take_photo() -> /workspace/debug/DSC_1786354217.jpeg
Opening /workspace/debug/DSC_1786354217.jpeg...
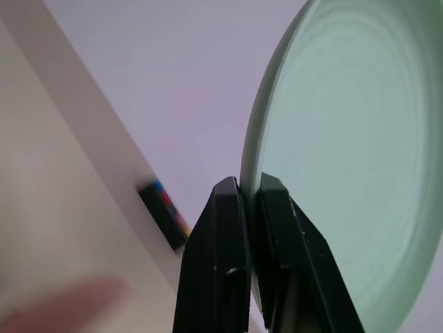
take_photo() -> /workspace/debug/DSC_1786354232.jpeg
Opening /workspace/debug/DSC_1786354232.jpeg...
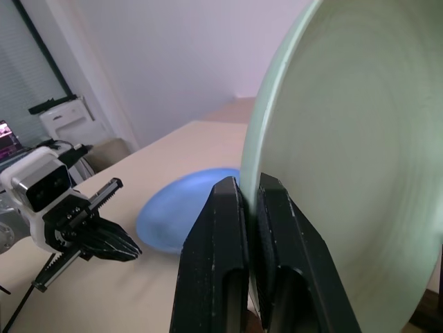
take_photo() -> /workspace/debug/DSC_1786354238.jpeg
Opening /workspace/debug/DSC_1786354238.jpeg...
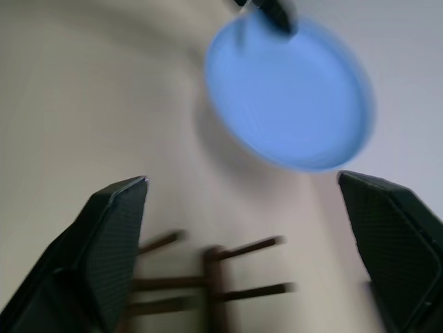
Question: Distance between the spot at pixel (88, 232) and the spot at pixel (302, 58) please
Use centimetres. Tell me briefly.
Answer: Straight line: 33.2cm.

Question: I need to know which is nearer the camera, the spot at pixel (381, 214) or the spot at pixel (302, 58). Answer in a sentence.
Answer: The spot at pixel (381, 214) is closer to the camera.

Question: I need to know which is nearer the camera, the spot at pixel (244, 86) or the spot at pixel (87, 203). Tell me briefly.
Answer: The spot at pixel (87, 203), I think.

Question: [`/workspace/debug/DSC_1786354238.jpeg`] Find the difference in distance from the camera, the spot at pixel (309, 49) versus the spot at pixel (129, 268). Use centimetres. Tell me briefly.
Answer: About 25.0cm.

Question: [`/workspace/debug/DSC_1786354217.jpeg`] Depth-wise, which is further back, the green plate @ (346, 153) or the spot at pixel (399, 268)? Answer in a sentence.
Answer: The farther one is the spot at pixel (399, 268).

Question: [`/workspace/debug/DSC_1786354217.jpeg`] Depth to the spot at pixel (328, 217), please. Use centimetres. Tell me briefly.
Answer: Approximately 13.6cm.

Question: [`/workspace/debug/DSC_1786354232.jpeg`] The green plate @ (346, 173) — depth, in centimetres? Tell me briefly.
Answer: About 13.6cm from the camera.

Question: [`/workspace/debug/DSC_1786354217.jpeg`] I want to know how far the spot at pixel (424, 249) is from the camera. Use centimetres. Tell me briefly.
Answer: Roughly 18.5cm.

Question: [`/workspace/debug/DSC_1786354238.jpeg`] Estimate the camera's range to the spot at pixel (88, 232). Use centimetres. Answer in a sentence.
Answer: I'd say 6.2cm.

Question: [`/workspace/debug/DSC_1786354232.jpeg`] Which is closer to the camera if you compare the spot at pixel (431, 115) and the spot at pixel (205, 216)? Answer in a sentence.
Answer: It looks like the spot at pixel (205, 216) is nearer.

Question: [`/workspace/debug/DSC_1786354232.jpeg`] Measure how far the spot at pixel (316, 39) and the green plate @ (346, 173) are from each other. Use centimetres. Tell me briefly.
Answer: About 6.7cm apart.

